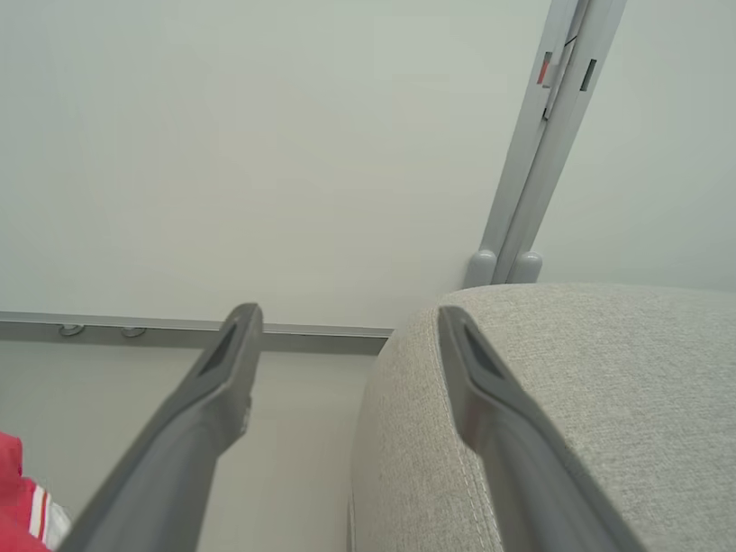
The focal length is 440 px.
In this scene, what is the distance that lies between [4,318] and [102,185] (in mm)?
317

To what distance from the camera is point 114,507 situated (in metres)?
0.058

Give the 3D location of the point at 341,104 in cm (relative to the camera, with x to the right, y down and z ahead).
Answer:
(-3.2, -21.0, 54.2)

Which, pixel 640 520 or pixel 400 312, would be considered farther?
pixel 400 312

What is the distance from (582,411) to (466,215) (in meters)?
0.409

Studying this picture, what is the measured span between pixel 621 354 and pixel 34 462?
26.77 inches

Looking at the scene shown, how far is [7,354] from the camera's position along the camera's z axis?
2.242 feet

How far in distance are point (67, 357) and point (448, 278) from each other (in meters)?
0.639

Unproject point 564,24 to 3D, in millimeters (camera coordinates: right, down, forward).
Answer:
(225, -289, 523)

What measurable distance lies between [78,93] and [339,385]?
1.797 feet

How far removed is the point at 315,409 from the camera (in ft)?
2.229

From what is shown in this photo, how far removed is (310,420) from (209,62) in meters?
0.504

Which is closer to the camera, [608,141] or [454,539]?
[454,539]

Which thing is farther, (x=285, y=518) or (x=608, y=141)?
(x=608, y=141)

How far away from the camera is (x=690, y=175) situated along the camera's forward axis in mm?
634

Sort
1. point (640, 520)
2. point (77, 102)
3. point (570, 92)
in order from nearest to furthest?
point (640, 520) < point (77, 102) < point (570, 92)

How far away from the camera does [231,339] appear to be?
95 mm

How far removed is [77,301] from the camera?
658mm

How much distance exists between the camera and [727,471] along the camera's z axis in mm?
231

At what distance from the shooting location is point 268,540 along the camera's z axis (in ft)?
1.663

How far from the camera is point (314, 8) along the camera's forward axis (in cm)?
48.2

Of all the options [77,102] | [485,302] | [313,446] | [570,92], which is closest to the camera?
[485,302]

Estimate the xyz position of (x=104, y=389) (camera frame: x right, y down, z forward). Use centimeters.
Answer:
(-40.9, 17.8, 65.3)
